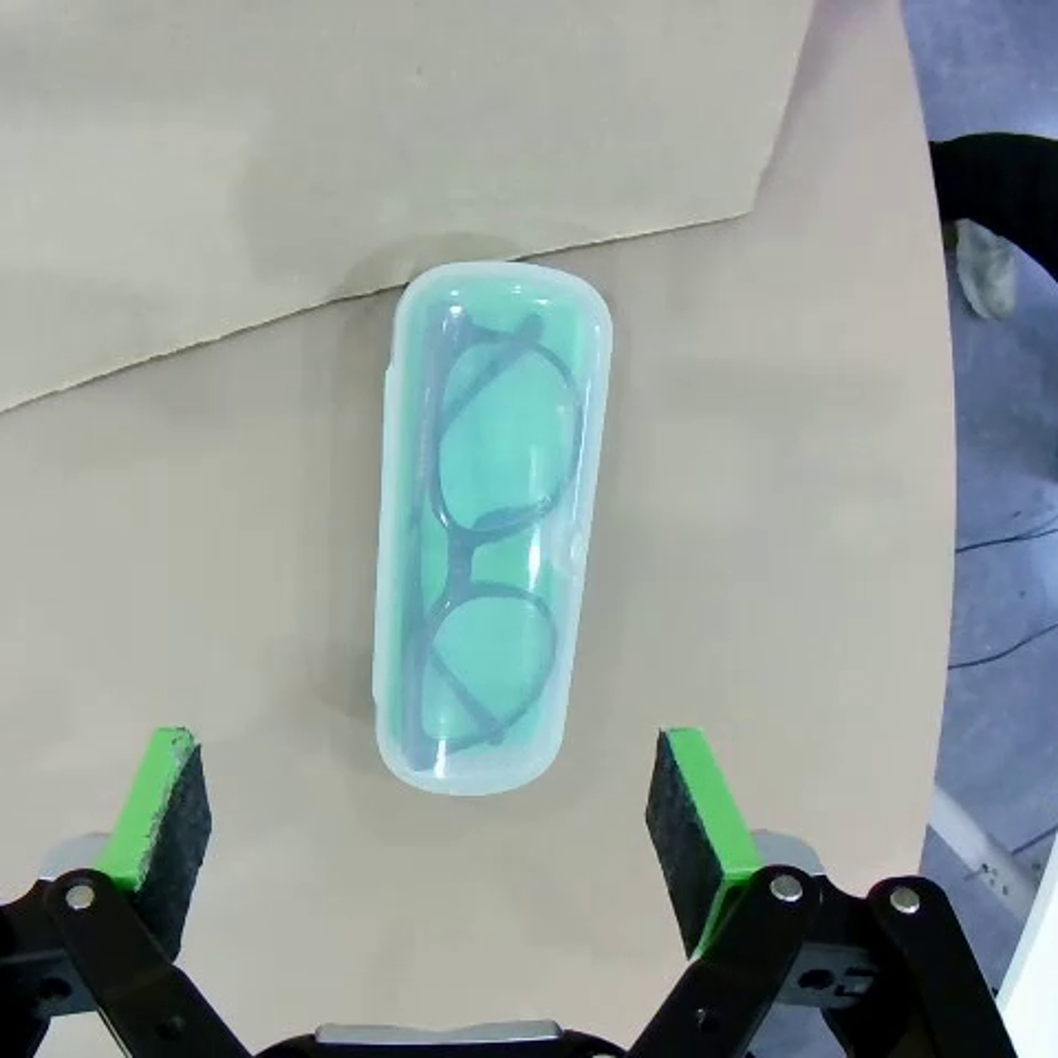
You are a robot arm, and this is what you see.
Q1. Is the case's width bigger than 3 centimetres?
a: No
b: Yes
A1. b

